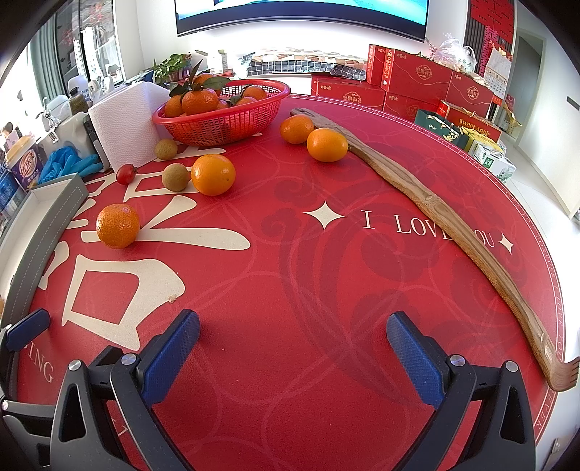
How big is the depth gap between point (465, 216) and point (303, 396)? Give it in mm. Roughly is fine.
74 millimeters.
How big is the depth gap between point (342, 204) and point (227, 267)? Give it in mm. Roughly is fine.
34 millimeters.
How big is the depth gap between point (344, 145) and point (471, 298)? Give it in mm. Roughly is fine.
66 millimeters.
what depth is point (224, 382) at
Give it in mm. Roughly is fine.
94 millimeters.
